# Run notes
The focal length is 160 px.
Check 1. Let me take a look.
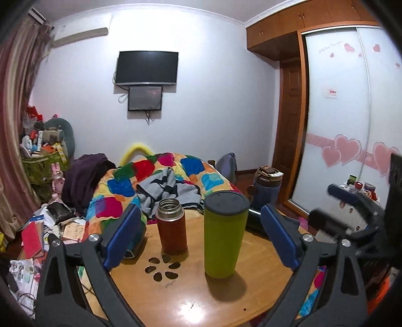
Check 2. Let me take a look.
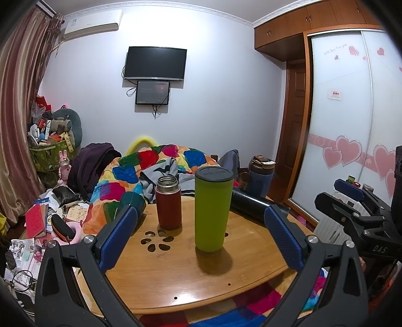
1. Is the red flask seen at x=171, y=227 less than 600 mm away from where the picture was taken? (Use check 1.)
Yes
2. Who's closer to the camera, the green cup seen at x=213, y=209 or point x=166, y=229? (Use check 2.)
The green cup seen at x=213, y=209
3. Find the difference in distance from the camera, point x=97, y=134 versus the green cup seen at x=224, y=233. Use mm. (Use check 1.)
Approximately 1375 mm
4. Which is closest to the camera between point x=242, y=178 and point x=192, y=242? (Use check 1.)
Point x=192, y=242
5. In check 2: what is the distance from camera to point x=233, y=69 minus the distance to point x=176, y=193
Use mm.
Approximately 1587 mm
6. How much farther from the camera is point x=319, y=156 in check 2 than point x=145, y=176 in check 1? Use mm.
337 mm
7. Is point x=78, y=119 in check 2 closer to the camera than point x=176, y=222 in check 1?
No
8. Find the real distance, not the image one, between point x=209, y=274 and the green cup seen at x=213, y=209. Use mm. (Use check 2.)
Approximately 138 mm
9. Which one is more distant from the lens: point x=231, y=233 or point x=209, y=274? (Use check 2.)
Point x=231, y=233
